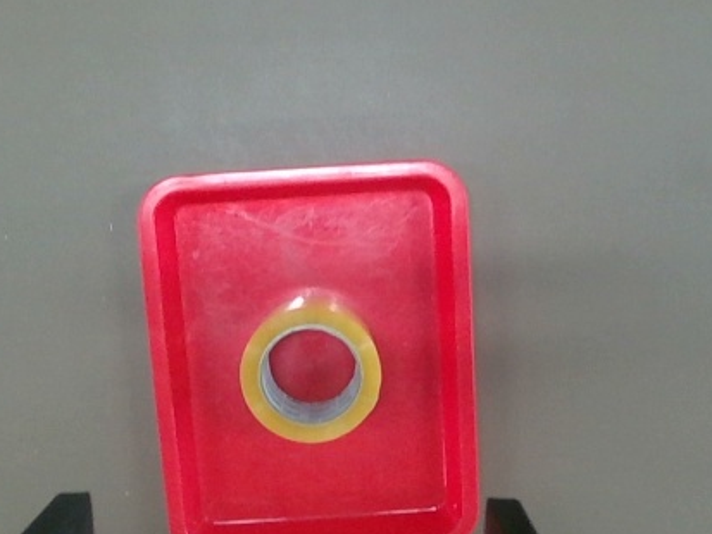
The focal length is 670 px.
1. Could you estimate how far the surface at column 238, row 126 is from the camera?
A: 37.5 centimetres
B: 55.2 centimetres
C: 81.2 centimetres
B
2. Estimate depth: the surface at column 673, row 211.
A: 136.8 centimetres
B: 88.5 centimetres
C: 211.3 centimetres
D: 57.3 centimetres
D
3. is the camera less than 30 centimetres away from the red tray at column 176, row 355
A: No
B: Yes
A
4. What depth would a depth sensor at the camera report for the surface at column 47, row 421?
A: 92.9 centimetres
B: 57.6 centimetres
B
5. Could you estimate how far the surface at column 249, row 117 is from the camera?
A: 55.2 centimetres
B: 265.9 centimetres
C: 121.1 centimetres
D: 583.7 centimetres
A
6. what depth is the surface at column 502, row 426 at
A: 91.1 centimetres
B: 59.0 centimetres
B
